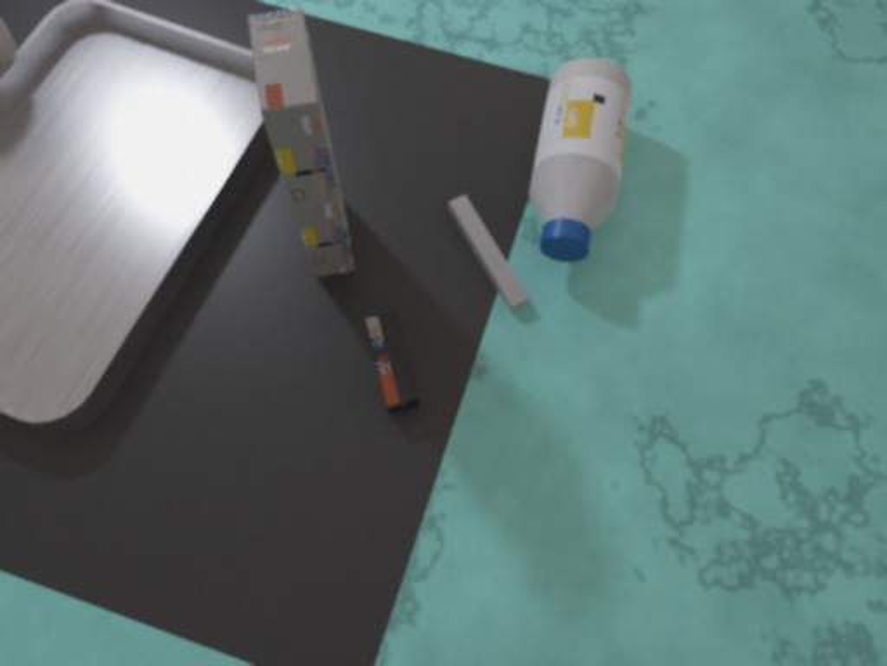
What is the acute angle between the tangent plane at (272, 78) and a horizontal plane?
0°
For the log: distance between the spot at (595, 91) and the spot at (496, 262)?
5 inches
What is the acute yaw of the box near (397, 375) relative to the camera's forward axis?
17°
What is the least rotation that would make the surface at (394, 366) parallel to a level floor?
0°
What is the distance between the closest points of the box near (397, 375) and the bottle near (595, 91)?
4 inches
